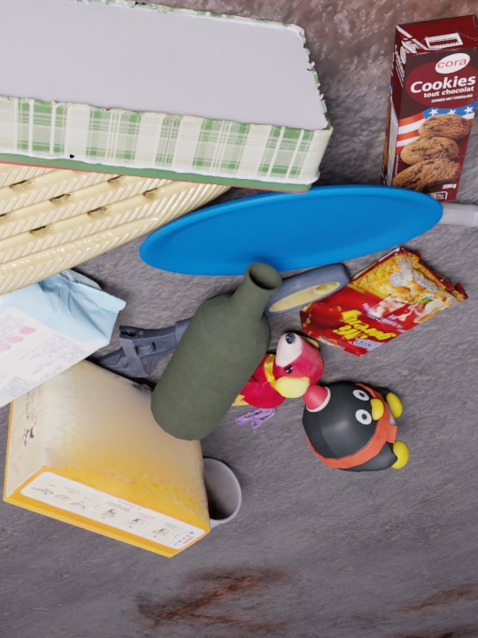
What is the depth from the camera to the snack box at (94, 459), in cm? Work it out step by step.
Edges: (8, 421), (205, 487)
Physical size across the view ~ 20.0 cm
Size in the image = sqrt((205 - 8)**2 + (487 - 421)**2) = 208 px
Focal length ~ 810 px
Depth = focal length * physical size / size in the image = 810 * 20.0 / 208 = 77.9 cm
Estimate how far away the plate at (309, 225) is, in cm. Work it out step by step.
Edges: (139, 250), (442, 212)
Physical size across the view ~ 22.9 cm
Size in the image = sqrt((442 - 139)**2 + (250 - 212)**2) = 305 px
Depth = focal length * physical size / size in the image = 810 * 22.9 / 305 = 60.8 cm
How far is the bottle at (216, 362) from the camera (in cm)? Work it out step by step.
Edges: (271, 266), (167, 433)
Physical size across the view ~ 17.4 cm
Size in the image = sqrt((271 - 167)**2 + (433 - 266)**2) = 197 px
Depth = focal length * physical size / size in the image = 810 * 17.4 / 197 = 71.5 cm
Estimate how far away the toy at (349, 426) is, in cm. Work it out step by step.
Edges: (302, 412), (402, 412)
Physical size across the view ~ 10.8 cm
Size in the image = 402 - 302 = 100 px
Depth = focal length * physical size / size in the image = 810 * 10.8 / 100 = 87.5 cm
